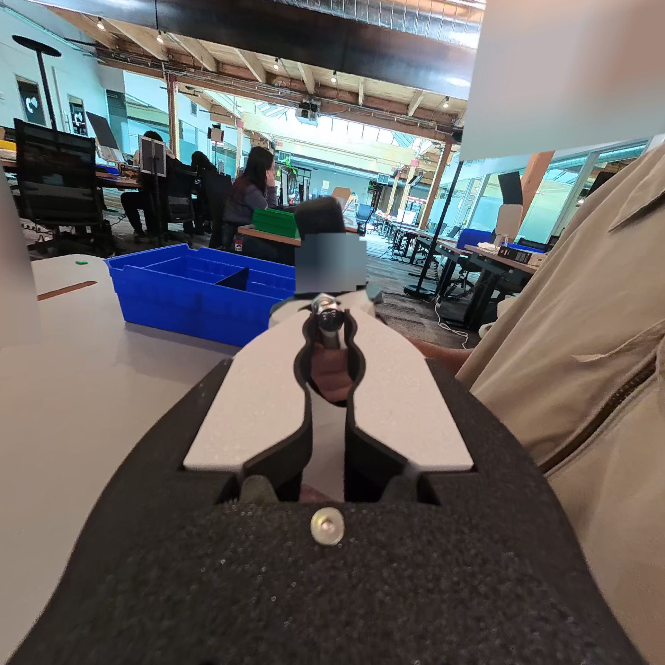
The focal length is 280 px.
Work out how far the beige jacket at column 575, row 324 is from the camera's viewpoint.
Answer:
roughly 23.0 cm
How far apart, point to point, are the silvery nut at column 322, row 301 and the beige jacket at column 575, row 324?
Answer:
roughly 22.3 cm
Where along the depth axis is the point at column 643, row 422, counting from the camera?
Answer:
roughly 16.7 cm
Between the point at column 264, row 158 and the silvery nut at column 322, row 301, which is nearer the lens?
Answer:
the silvery nut at column 322, row 301
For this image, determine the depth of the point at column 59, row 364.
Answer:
roughly 34.5 cm
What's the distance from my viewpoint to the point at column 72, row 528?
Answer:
roughly 20.0 cm
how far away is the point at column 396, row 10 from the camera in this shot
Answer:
roughly 266.0 cm
